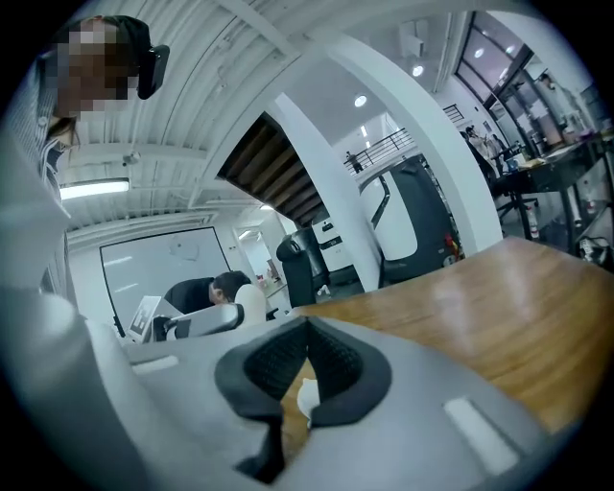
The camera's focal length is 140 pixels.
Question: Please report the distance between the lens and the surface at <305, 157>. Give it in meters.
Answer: 1.222 m

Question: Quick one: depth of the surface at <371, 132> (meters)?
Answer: 5.228 m

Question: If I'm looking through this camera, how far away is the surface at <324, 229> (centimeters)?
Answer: 193.7 cm

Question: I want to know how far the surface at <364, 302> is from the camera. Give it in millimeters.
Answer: 479 mm

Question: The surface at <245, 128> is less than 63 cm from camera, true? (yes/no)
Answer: no

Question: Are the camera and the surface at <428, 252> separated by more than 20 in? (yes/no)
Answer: yes

